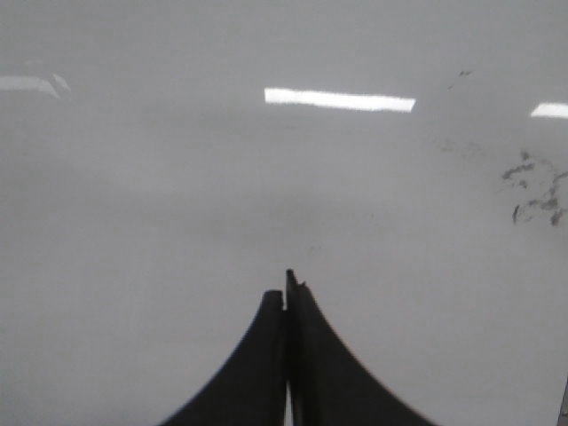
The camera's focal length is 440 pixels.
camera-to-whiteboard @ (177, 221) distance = 14.2 in
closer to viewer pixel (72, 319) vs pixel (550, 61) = pixel (550, 61)
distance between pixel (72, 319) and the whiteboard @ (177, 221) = 5.2 in
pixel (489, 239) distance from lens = 13.7 in
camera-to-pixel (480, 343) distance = 14.5 in
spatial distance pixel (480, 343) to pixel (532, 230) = 4.0 in
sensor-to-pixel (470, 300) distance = 14.2 in
